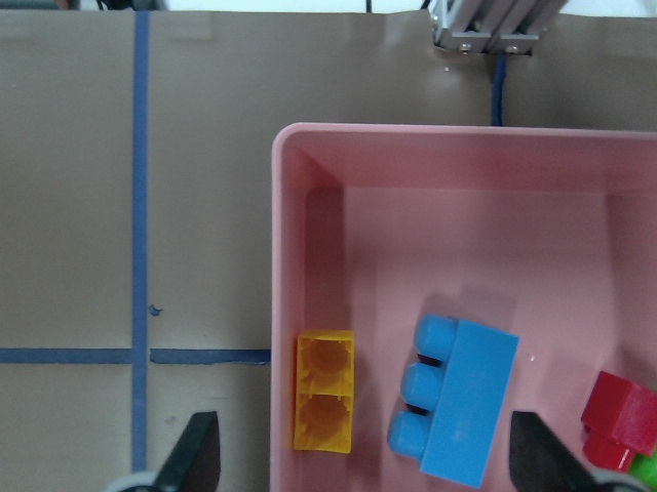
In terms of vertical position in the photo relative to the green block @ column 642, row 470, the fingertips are further up.
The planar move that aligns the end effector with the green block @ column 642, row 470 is 183 millimeters to the right and 99 millimeters down.
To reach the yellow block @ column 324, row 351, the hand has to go left.
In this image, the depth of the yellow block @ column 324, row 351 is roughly 274 millimeters.
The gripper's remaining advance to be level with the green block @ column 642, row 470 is 130 millimeters.
